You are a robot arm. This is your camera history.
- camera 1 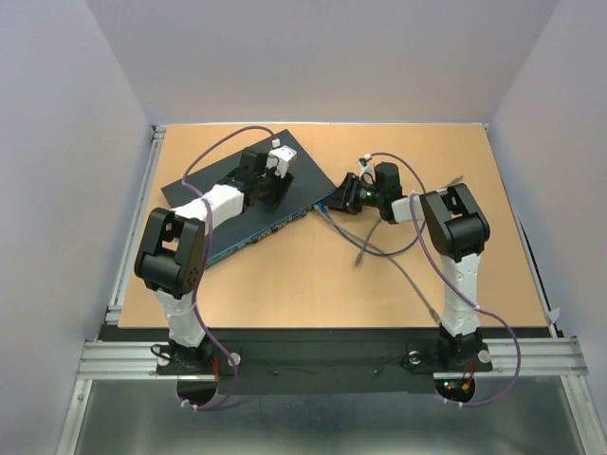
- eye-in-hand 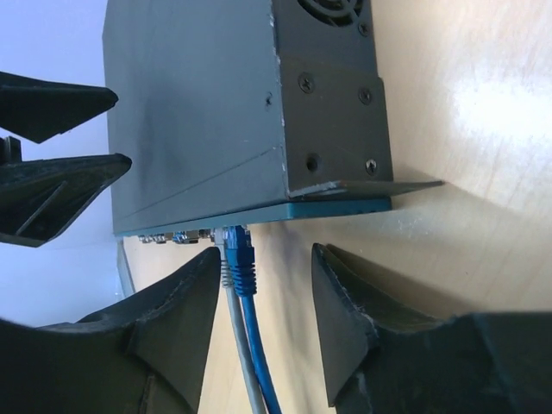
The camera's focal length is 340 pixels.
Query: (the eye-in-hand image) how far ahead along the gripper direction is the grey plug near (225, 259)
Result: 0.5cm along the approach axis.
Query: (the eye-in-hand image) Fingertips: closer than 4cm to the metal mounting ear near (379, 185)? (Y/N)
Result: N
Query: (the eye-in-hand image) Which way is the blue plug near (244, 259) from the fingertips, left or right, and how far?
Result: For the blue plug near (244, 259): 1.0cm to the left.
